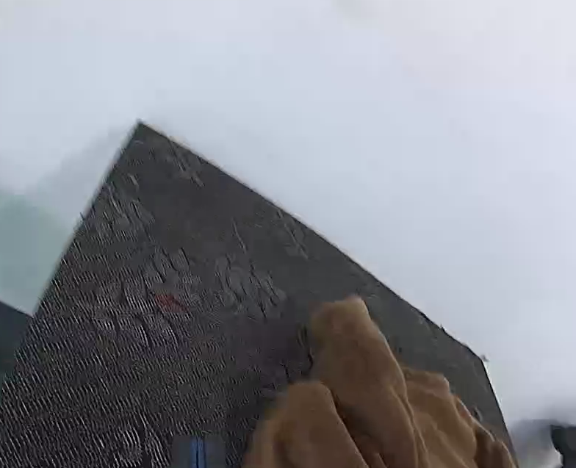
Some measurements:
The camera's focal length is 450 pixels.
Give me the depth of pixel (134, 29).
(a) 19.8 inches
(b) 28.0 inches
(a) 19.8 inches
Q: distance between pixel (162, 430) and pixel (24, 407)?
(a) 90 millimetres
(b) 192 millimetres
(a) 90 millimetres
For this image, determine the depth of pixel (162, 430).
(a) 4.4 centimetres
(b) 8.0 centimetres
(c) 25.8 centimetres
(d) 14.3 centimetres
(c) 25.8 centimetres
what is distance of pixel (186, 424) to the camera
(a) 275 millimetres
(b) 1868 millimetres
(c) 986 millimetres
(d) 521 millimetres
(a) 275 millimetres
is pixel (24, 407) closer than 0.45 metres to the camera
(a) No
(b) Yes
(b) Yes
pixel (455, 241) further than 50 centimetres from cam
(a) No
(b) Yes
(b) Yes
